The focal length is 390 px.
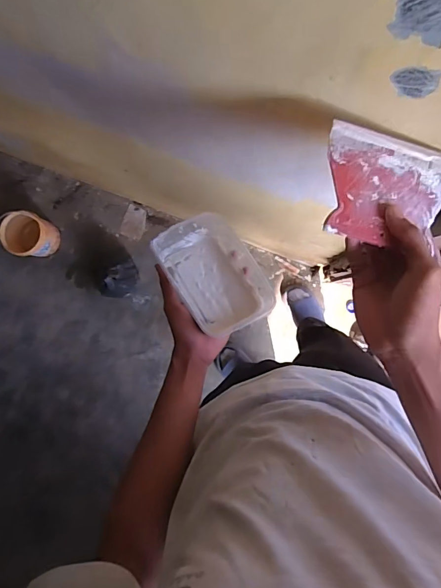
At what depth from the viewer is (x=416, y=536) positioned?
26.4 centimetres

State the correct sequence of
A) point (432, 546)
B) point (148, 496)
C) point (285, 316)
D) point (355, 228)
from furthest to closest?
1. point (285, 316)
2. point (148, 496)
3. point (355, 228)
4. point (432, 546)

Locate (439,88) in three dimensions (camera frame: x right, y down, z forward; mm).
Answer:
(163, -154, 291)

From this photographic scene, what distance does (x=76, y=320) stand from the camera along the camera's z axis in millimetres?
1476

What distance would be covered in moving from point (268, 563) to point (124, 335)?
130.7 centimetres

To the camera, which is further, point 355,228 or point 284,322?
point 284,322

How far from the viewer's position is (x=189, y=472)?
0.456 metres

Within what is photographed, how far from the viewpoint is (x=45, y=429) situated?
1509mm

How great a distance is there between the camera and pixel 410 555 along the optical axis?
0.249 meters

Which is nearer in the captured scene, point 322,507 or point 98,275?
point 322,507

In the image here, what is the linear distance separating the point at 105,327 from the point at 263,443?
1181 mm

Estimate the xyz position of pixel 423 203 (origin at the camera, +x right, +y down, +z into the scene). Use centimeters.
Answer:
(18.5, -8.2, 35.5)

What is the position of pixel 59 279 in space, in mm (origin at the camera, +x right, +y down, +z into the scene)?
(-606, -57, 1485)

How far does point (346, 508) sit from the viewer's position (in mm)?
295

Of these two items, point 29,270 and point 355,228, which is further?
point 29,270

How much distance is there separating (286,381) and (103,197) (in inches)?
48.07

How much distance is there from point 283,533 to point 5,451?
1566 mm

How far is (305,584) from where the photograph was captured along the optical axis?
0.235 meters

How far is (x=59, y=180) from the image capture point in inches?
60.31

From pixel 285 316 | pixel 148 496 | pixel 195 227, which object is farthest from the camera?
pixel 285 316

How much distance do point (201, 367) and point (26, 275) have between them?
119.5 centimetres

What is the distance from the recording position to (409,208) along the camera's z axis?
352 mm

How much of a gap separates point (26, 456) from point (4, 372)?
0.345 meters
